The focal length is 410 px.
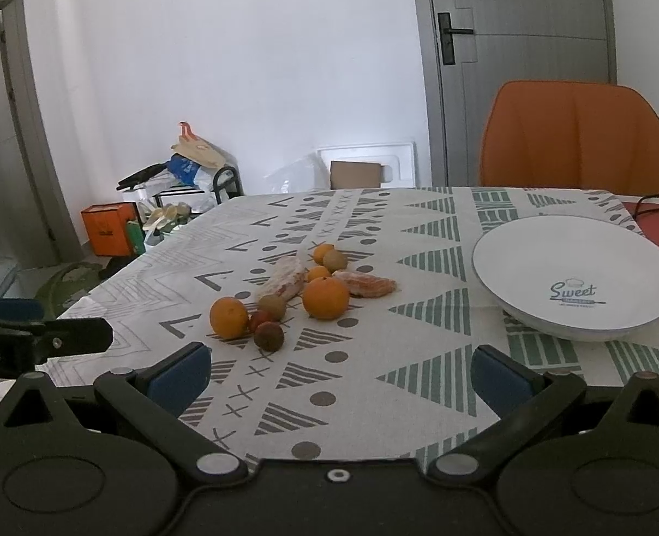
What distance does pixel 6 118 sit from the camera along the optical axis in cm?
205.6

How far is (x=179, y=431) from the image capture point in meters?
0.065

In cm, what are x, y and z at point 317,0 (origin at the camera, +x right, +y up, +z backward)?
(-6.0, 120.2, -155.5)

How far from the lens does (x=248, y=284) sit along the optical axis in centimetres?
44.8

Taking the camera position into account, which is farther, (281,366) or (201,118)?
(201,118)

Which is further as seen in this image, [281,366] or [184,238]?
[184,238]

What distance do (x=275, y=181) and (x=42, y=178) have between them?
1833 mm

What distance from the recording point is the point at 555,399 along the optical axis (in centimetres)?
7.1

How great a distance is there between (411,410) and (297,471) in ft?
0.743

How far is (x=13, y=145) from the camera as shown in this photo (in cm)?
215.8

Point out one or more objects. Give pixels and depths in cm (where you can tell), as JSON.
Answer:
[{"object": "dark plum", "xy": [268, 337], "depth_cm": 33.9}, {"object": "empty white bowl", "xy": [518, 293]}]

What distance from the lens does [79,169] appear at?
2.427 m

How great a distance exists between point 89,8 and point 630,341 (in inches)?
113.26

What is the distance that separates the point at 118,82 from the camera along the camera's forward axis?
203.9 cm

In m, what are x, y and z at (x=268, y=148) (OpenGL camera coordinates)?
(-0.313, 0.599, -1.989)

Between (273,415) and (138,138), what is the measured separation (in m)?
2.380

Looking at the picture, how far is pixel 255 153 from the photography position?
2023mm

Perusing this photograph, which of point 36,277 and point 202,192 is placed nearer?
point 202,192
